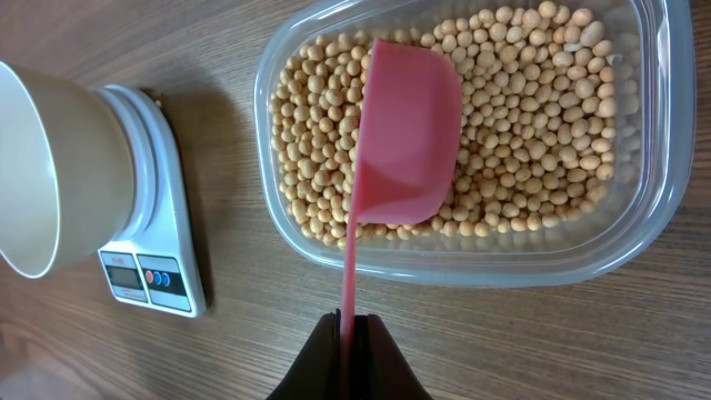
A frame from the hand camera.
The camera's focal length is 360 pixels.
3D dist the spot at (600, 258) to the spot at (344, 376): 4 inches
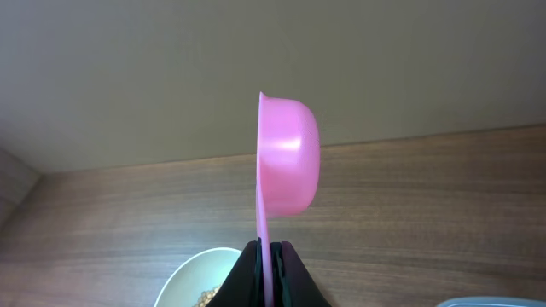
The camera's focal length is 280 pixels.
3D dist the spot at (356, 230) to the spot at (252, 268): 16 inches
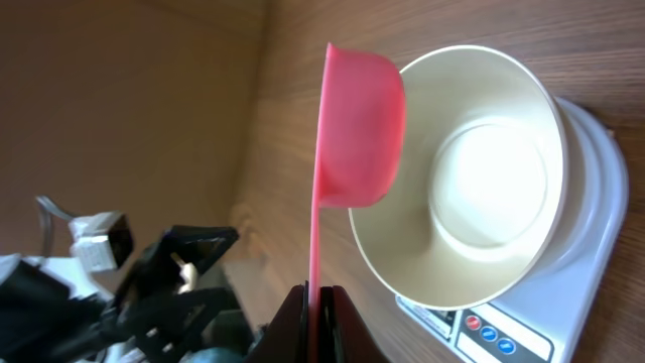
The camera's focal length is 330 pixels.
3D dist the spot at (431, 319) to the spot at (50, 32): 36 inches
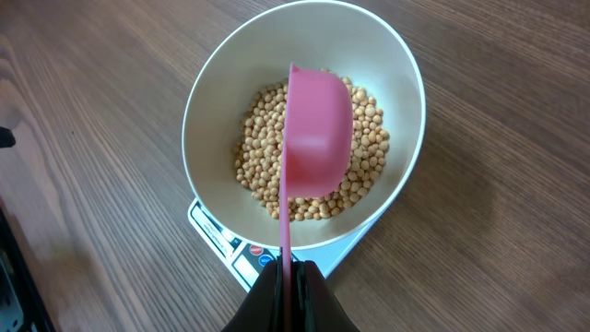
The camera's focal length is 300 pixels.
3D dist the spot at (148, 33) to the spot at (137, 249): 11 inches
